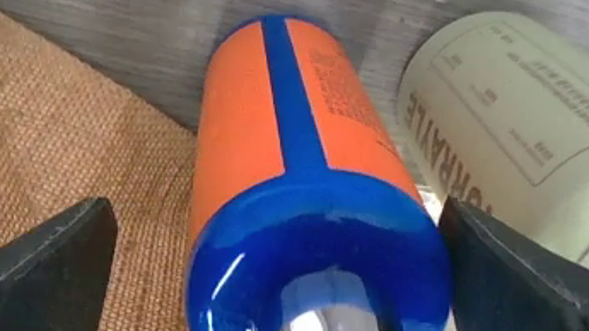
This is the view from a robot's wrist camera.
Between the cream bottle near (550, 127) and the blue-capped orange bottle near (311, 229), the closer to the fingers is the blue-capped orange bottle.
